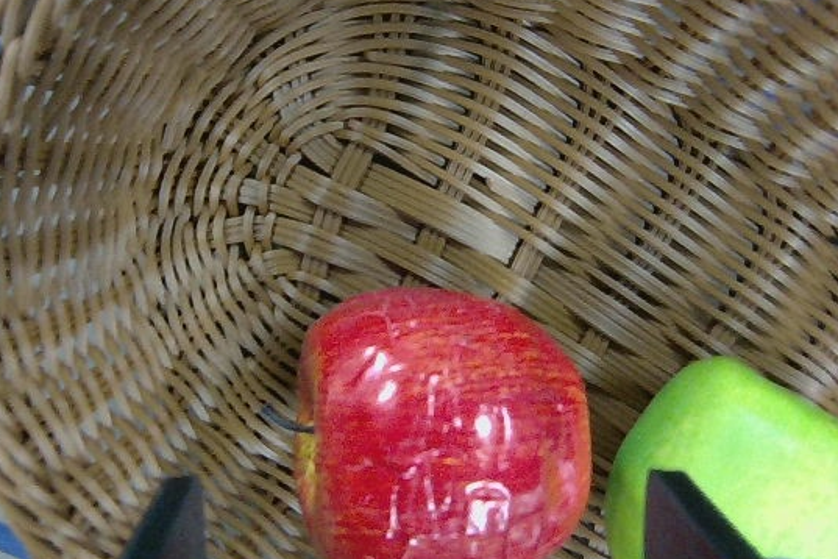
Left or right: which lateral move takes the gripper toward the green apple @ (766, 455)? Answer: right
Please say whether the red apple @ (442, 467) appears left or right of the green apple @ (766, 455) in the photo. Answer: left
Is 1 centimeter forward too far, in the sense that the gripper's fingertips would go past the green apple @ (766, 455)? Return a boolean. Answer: false
